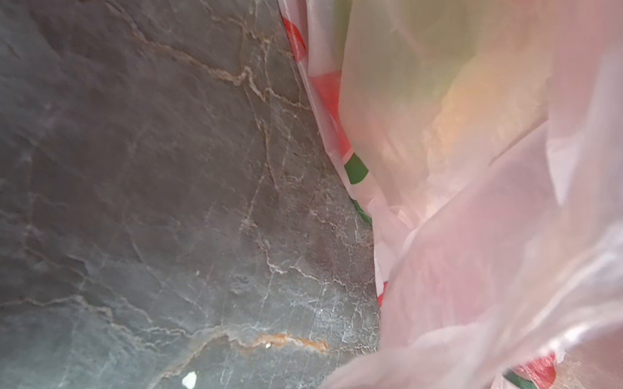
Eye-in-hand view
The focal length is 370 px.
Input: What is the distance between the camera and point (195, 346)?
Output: 14.0 centimeters
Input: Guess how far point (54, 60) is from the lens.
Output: 10.1 centimeters
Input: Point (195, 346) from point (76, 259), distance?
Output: 5.3 centimeters
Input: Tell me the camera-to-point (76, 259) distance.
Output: 10.9 centimeters
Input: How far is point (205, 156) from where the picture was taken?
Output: 13.6 centimeters
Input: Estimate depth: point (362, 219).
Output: 21.0 centimeters
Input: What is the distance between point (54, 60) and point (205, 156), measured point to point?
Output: 5.0 centimeters
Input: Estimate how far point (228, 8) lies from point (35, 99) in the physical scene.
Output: 6.9 centimeters
